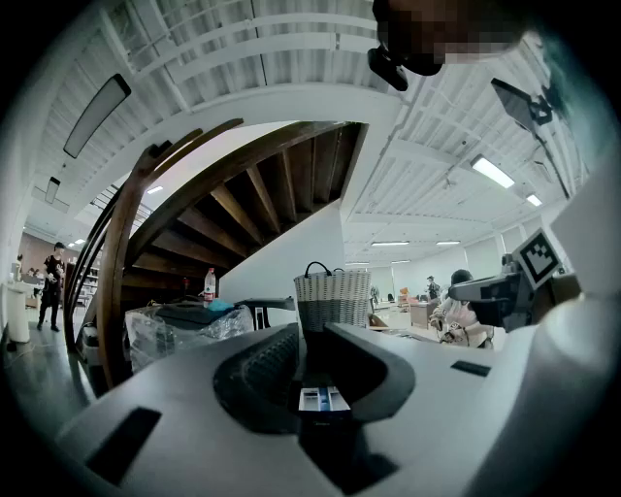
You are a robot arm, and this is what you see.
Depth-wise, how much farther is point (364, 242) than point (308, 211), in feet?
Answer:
6.2 feet.
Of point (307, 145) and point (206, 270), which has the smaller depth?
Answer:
Point (307, 145).
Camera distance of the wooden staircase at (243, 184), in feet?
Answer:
3.3 feet.
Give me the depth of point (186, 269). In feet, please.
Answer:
4.3 feet.
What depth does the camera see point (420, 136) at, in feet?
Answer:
3.8 feet.
